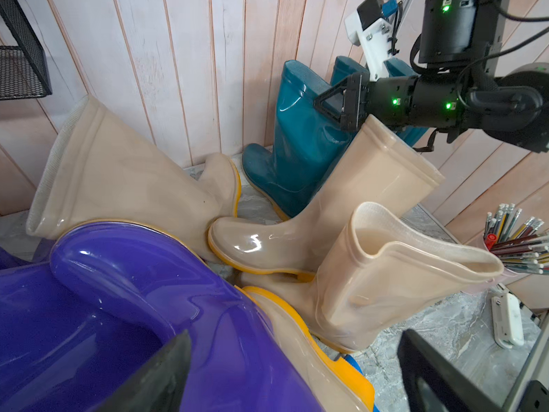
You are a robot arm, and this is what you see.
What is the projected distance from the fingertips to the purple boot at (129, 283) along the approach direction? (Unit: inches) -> Roughly 4 inches
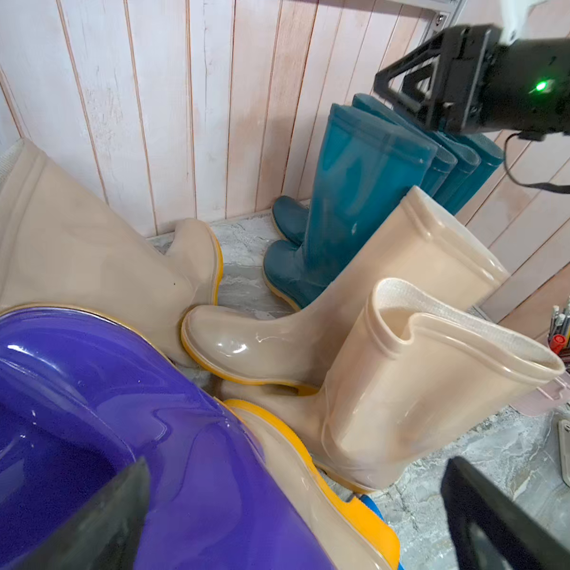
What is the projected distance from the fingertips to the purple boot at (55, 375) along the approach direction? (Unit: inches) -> Roughly 4 inches
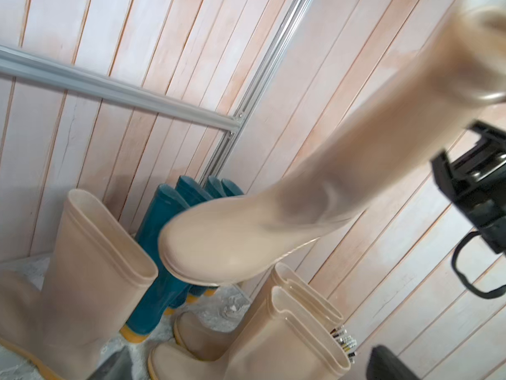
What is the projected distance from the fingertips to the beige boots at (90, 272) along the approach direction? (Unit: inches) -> Roughly 8 inches
